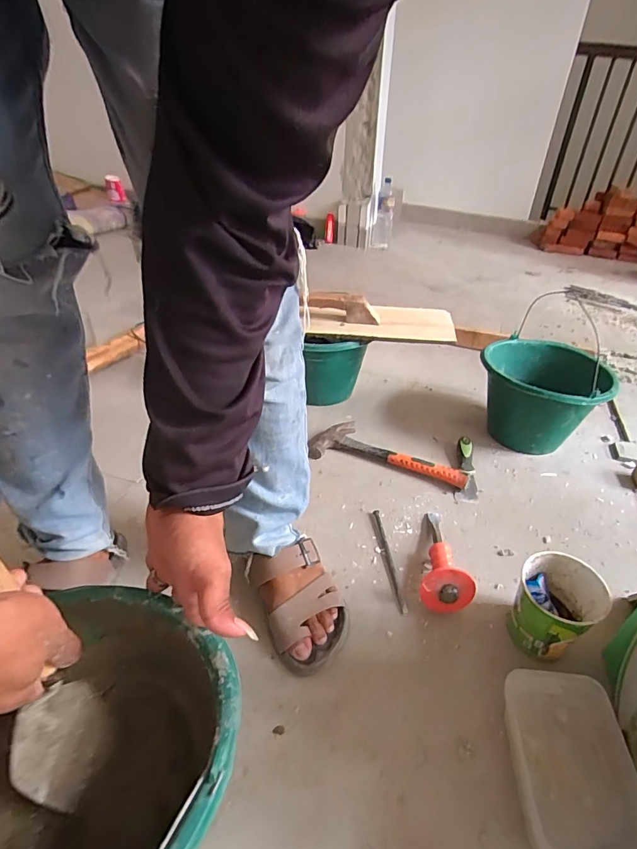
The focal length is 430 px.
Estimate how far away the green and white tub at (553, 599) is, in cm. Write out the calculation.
Edges: (553, 551), (553, 660)
Physical size ~ 14.8 cm
Size in the image = 660 - 551 = 109 px
Depth = focal length * physical size / size in the image = 430 * 14.8 / 109 = 58.4 cm
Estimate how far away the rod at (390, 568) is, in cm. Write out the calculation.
Edges: (372, 510), (403, 614)
Physical size ~ 17.4 cm
Size in the image = sqrt((403 - 372)**2 + (614 - 510)**2) = 109 px
Depth = focal length * physical size / size in the image = 430 * 17.4 / 109 = 68.6 cm
